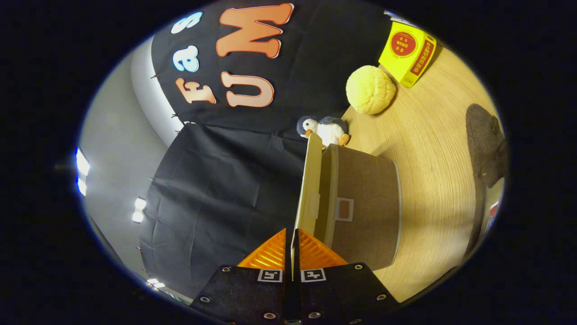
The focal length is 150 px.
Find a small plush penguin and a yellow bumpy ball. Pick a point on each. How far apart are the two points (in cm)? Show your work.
Small plush penguin: pixel (329, 127), depth: about 53.4 cm
Yellow bumpy ball: pixel (371, 89), depth: about 27.8 cm
Gap in the image plane: about 7.1 cm
Depth gap = 53.4 - 27.8 = 25.6 cm
Straight-line distance = sqrt(gap in the image plane^2 + depth gap^2) = sqrt(7.1^2 + 25.6^2) = 26.6 cm
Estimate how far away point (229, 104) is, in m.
0.837
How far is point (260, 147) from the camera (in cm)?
107.5
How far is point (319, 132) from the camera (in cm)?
55.6
